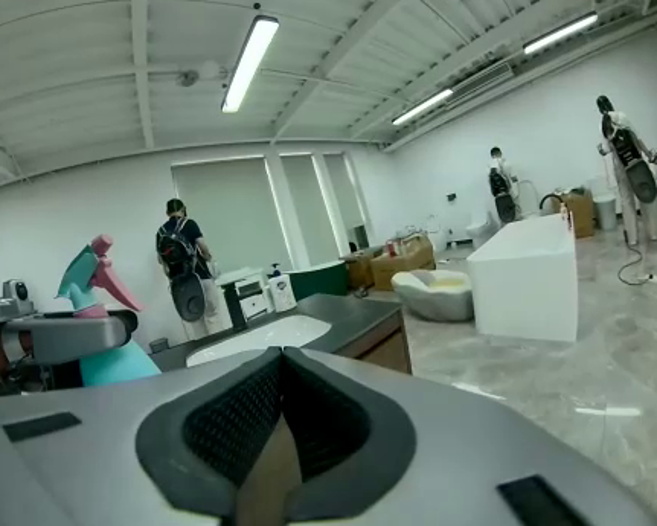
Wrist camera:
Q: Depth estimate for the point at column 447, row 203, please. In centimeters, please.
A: The camera is 467.3 cm from the point at column 447, row 203.
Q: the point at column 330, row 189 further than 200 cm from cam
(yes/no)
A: yes
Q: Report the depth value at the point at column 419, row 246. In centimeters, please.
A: 325.3 cm from the camera.
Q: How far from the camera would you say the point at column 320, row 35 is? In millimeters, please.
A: The point at column 320, row 35 sits about 1683 mm away.
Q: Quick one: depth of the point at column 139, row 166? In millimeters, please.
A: 2252 mm, roughly.
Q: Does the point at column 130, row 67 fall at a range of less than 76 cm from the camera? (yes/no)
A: no
